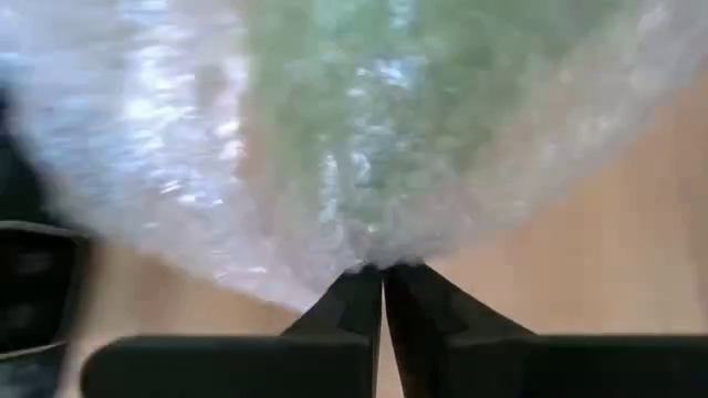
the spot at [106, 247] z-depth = 14.2 centimeters
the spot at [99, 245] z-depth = 14.3 centimeters
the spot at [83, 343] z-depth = 13.4 centimeters
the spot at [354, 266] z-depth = 8.7 centimeters
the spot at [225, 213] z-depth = 13.3 centimeters
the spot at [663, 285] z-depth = 15.0 centimeters
